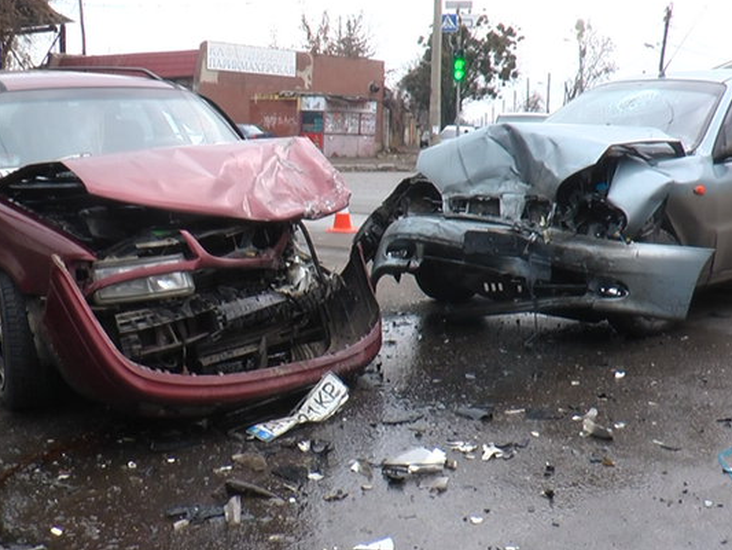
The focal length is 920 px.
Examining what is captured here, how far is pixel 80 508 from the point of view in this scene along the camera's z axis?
137 inches

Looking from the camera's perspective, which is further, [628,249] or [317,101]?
[317,101]

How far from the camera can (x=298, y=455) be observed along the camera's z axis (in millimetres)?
3957

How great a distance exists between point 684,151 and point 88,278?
3.75 metres

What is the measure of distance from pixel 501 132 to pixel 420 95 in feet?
172

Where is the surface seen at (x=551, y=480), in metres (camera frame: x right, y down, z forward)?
(0.75, 0.83, 3.73)

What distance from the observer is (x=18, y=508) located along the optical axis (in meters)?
3.47

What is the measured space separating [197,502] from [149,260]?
113 cm

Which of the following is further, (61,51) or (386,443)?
(61,51)

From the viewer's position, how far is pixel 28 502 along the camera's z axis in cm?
352

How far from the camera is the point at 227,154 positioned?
4.62m

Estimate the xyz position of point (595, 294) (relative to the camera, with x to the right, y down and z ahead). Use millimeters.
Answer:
(1326, 115, 5348)

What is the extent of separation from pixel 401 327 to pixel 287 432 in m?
2.17

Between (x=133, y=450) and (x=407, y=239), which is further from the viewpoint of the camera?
(x=407, y=239)

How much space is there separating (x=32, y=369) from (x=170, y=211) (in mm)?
1012

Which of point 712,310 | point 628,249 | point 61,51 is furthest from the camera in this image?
point 61,51

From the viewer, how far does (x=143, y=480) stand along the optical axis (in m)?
3.72

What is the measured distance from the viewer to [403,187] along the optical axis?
20.7 ft

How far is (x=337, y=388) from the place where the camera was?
4443 millimetres

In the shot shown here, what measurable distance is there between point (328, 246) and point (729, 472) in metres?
6.17

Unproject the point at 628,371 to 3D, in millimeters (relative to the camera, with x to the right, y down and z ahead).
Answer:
(1464, 540, 5174)

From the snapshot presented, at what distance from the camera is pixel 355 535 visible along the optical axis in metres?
3.25

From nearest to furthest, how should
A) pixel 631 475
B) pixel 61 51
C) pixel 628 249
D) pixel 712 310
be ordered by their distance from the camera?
pixel 631 475 → pixel 628 249 → pixel 712 310 → pixel 61 51
